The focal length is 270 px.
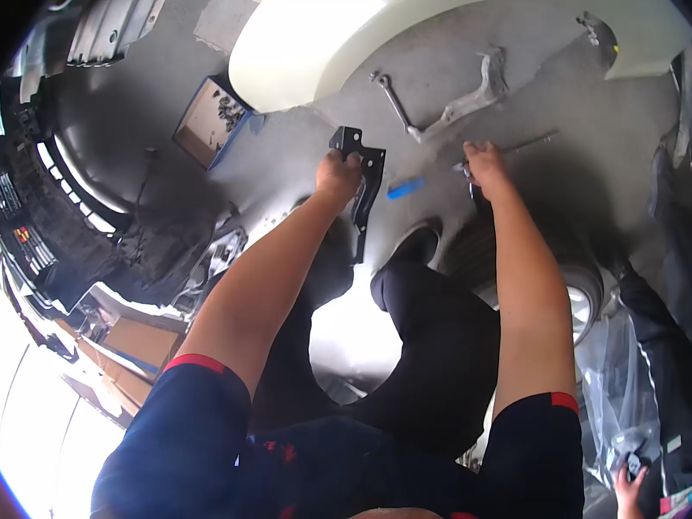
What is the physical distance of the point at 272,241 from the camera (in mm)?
302

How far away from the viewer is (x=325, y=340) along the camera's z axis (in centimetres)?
124.3

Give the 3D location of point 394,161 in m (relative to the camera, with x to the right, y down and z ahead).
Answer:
(0.120, -0.245, 0.624)

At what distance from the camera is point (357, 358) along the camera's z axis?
4.372 ft

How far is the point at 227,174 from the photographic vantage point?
689 mm

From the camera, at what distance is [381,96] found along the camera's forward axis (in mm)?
525

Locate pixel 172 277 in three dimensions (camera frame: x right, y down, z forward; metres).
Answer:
(-0.475, 0.046, 0.608)

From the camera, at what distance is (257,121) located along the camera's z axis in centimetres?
58.5

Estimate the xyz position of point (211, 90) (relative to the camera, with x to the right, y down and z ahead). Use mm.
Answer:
(-364, -449, 532)

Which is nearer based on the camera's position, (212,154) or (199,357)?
(199,357)

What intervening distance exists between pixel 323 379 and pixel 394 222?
915 mm

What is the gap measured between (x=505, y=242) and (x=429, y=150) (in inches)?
14.06

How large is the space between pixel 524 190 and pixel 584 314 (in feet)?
1.404

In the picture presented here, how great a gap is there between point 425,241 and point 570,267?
1.364ft

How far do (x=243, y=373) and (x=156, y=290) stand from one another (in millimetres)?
536

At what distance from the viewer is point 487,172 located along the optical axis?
37.8 cm

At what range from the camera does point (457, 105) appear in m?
0.487

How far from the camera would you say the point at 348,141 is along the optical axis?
45.0cm

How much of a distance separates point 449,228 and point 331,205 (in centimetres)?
44.5
